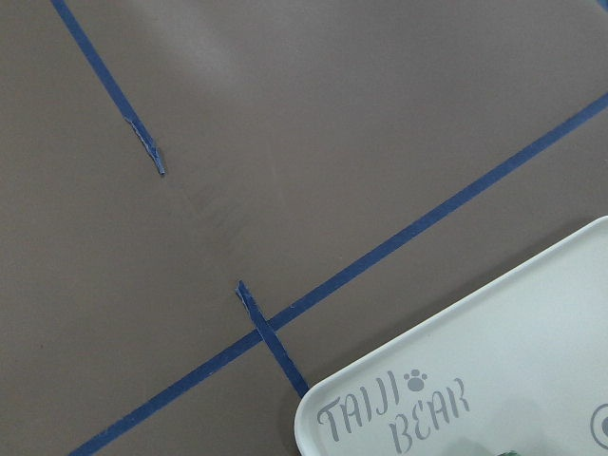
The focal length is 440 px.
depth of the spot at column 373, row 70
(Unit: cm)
37.1 cm
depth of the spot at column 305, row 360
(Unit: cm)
32.6 cm
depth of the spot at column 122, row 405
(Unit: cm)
31.9 cm
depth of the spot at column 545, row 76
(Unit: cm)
37.1 cm
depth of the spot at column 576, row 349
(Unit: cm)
32.6 cm
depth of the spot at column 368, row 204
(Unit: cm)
34.9 cm
